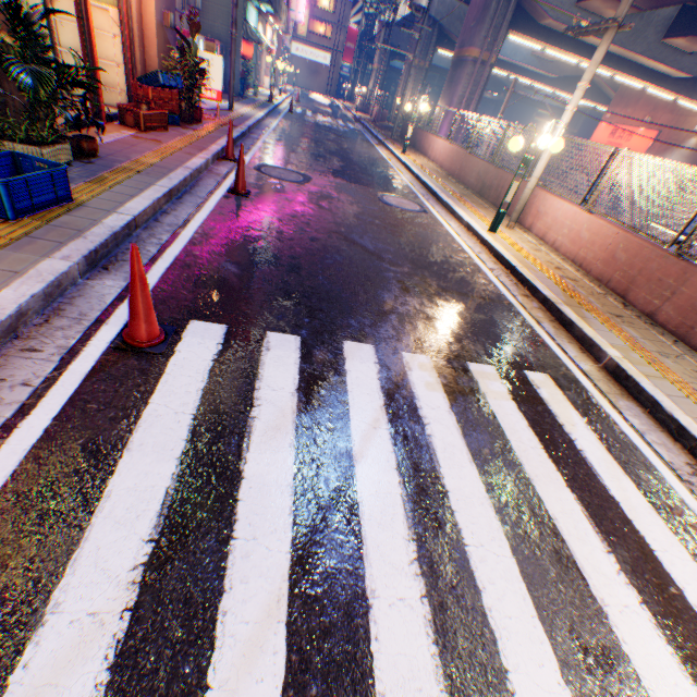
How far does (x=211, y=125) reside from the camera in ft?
34.7

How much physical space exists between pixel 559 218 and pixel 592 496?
7.75 m

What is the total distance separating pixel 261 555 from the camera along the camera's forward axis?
1921 millimetres

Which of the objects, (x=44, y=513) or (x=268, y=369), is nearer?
(x=44, y=513)

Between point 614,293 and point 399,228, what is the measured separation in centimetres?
444

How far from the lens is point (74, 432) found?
221 centimetres

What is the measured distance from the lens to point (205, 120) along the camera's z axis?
1104 centimetres

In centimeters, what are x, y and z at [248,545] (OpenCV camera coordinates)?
(-56, 110, 195)

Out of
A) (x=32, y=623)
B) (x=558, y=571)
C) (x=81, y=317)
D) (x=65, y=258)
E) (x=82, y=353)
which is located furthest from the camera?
(x=65, y=258)

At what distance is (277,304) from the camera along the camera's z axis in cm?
398

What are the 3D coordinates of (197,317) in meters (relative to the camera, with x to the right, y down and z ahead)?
(-1.49, -0.31, 3.43)

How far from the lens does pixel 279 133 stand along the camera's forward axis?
1409 centimetres

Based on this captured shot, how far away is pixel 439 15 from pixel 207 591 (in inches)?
1517

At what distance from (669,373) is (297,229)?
582 cm

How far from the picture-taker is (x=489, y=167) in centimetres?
1191

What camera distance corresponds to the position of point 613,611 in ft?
7.07

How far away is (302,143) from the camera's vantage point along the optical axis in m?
13.6

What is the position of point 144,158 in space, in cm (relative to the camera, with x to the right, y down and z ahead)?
(-372, -346, 635)

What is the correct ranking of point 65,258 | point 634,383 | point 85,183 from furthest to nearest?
point 85,183 → point 634,383 → point 65,258

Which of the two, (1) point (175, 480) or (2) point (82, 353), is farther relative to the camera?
(2) point (82, 353)

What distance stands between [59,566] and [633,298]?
8363 mm

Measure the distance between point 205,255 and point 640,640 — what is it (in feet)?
17.1

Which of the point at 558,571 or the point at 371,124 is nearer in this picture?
the point at 558,571
